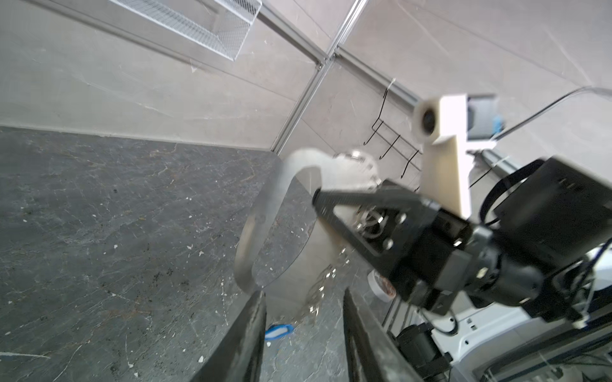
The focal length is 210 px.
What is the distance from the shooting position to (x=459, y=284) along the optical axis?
0.140 m

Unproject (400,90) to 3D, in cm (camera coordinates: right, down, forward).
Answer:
(31.1, -27.8, 70.0)

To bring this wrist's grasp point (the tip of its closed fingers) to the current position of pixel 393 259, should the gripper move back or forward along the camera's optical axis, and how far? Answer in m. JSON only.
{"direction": "forward", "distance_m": 0.069}

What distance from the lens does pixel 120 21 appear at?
1.393 feet

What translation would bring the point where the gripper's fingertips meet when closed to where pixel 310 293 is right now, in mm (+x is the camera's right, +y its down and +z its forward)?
(5, 39, 87)

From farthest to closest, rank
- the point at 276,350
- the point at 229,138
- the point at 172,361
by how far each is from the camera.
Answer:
the point at 229,138 > the point at 276,350 > the point at 172,361

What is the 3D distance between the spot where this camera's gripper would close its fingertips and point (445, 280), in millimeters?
103

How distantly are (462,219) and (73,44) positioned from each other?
2.172 ft

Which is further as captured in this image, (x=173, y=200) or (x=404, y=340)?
(x=173, y=200)

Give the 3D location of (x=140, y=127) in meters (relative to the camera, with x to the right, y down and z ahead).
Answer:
(-0.442, -0.132, 0.570)

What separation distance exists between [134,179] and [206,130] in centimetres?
29.3

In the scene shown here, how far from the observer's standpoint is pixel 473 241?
135 millimetres

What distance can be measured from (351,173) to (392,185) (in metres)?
0.041

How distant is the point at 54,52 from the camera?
1.293 feet

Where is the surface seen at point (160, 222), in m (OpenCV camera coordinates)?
(-0.290, 0.079, 0.427)

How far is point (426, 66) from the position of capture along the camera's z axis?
2.218 feet

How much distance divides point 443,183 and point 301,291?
0.464 ft

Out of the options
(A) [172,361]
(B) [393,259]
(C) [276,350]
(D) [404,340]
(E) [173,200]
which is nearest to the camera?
(B) [393,259]

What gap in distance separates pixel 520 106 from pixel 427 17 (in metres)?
0.363

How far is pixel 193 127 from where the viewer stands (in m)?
0.672

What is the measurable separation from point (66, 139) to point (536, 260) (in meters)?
0.753

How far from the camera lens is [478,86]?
1.989 ft

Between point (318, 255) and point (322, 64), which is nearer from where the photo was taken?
point (318, 255)

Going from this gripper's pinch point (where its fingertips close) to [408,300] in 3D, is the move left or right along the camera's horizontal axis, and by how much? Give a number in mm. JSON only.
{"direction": "right", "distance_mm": 70}

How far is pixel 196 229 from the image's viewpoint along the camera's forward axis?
0.462 meters

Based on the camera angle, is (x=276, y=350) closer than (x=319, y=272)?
No

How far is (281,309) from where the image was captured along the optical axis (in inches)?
7.16
